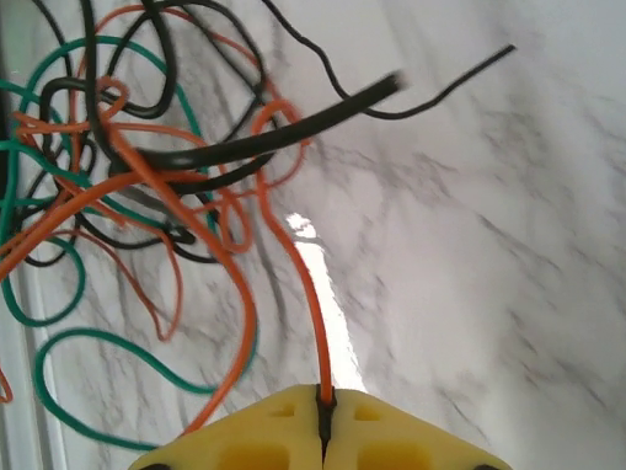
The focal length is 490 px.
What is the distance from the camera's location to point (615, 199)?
0.126 m

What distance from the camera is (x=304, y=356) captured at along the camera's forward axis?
0.164m

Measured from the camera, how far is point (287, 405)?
83 mm

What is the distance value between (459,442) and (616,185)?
0.092m

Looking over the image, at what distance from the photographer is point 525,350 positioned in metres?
0.133

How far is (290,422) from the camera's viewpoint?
0.077m

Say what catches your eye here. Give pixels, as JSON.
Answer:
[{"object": "orange cable", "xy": [311, 298]}]

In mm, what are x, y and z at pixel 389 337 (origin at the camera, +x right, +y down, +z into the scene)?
(24, 32, 151)

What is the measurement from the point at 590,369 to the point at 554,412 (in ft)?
0.050

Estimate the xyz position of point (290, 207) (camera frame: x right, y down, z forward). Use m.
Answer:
(-0.008, -0.010, 0.171)

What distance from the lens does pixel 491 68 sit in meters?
0.144

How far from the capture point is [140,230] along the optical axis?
0.202 meters

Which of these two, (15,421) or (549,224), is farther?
(15,421)

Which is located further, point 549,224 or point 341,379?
point 341,379

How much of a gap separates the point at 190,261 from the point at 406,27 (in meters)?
0.115

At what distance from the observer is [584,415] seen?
12.5 cm

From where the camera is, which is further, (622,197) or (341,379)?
(341,379)

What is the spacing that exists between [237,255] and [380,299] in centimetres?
5.7
